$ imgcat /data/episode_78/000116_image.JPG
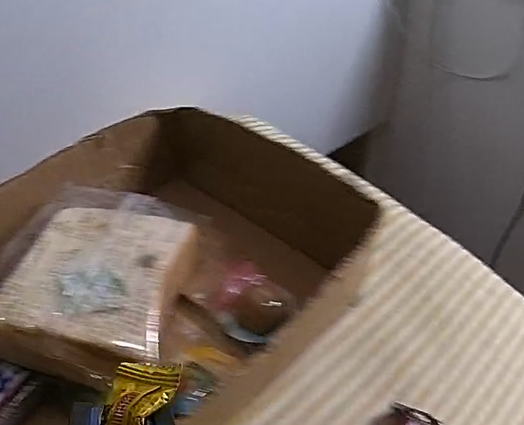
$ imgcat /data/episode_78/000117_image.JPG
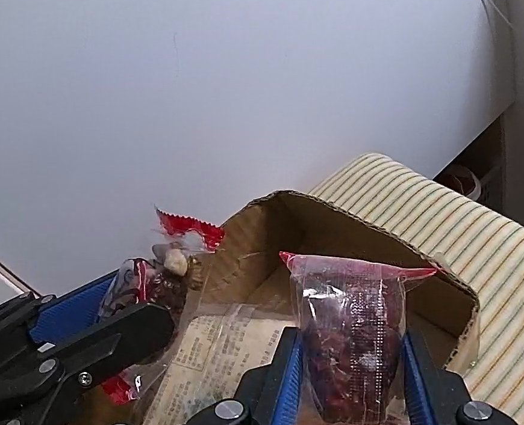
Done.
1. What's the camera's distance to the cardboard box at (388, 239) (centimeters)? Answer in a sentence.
The cardboard box at (388, 239) appears at a camera distance of 18.3cm.
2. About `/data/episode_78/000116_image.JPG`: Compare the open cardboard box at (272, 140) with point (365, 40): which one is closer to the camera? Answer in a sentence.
Of the open cardboard box at (272, 140) and point (365, 40), the one in front from the camera's view is the open cardboard box at (272, 140).
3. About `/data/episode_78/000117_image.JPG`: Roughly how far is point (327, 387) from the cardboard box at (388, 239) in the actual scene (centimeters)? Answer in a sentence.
A straight line from point (327, 387) to the cardboard box at (388, 239) would be 10.3cm long.
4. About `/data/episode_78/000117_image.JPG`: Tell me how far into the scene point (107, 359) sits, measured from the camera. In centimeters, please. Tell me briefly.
The distance from the camera to point (107, 359) is 10.9cm.
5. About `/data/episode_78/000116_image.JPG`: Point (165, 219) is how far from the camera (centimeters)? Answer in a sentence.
The distance from the camera to point (165, 219) comes out to 25.8cm.
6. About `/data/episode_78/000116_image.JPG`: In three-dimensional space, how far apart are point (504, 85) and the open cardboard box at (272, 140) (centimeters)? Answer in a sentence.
The distance separating point (504, 85) and the open cardboard box at (272, 140) is roughly 41.4cm.
